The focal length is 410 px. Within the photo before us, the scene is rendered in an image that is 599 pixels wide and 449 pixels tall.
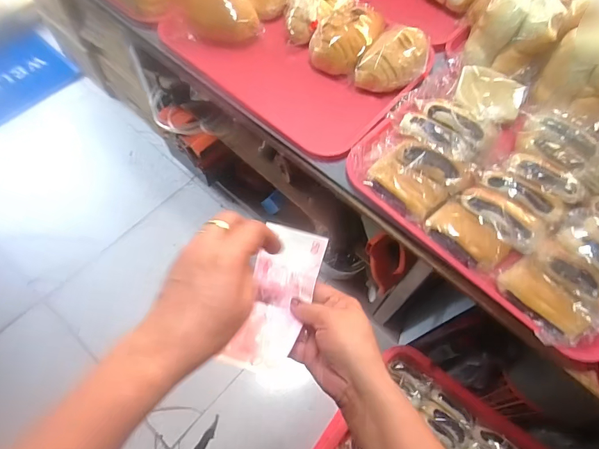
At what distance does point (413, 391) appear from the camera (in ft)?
2.770

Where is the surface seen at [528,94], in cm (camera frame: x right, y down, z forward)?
(34.8, -19.8, 62.2)

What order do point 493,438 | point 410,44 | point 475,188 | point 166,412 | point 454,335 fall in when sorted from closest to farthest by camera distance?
1. point 475,188
2. point 410,44
3. point 493,438
4. point 454,335
5. point 166,412

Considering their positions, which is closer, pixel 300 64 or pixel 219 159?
pixel 300 64

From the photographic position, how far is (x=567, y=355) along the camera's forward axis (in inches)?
19.46

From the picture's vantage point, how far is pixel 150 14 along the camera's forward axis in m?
0.679

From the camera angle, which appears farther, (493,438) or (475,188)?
(493,438)

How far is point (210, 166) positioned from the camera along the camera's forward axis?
1.302m

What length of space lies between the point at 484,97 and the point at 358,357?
0.490 meters

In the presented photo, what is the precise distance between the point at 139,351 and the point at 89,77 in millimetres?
1555

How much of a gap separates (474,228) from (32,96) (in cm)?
157.9

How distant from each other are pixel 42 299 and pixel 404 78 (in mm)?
1162

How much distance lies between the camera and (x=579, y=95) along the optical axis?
0.569 metres

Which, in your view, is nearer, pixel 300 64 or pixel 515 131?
pixel 515 131

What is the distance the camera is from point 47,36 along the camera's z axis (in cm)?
152.5

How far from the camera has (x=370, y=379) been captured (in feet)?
1.053

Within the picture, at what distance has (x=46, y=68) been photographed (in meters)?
1.528

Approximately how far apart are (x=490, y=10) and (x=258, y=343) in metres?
0.580

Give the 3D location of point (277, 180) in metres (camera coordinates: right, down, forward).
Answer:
(-0.054, -0.109, 1.013)

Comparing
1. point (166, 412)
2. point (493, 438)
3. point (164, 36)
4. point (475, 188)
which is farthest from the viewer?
point (166, 412)

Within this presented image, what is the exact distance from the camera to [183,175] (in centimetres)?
139.5

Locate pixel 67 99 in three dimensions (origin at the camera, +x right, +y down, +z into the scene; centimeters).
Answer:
(-83.5, -44.8, 147.0)

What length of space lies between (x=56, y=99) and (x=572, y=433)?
182.9 cm
